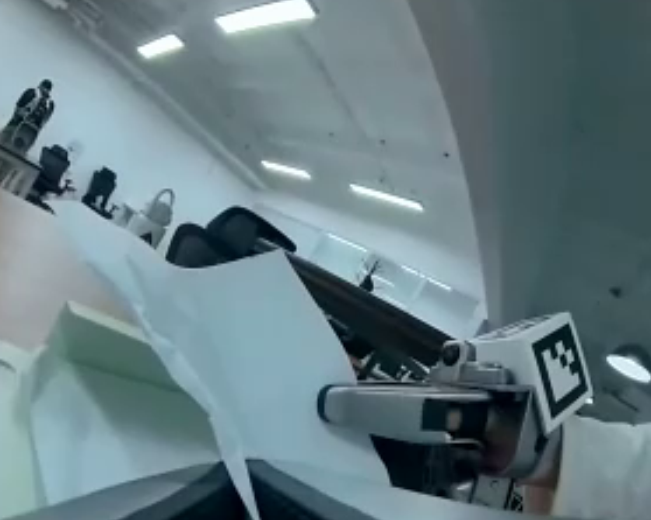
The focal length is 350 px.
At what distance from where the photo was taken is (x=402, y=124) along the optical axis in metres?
4.759

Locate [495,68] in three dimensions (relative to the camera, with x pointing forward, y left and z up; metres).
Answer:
(1.645, -0.860, 0.926)

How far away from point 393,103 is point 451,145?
3.045 feet

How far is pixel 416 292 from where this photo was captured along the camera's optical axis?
242.34 inches

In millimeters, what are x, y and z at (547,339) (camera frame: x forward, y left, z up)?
(226, -149, -49)

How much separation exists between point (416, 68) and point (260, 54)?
2.174 m

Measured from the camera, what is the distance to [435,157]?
16.584 ft

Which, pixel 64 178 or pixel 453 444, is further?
pixel 64 178

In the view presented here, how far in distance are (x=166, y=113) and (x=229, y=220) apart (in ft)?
18.985

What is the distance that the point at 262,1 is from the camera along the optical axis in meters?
3.674

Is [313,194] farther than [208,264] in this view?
Yes

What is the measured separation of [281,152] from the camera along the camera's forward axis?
22.051 feet

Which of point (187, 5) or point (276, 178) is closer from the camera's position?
point (187, 5)

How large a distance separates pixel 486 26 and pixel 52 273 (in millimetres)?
1850

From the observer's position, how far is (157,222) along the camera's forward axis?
785 millimetres

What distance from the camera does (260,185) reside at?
6889mm

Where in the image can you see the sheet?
(215,336)

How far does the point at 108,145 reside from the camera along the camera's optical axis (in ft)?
16.797
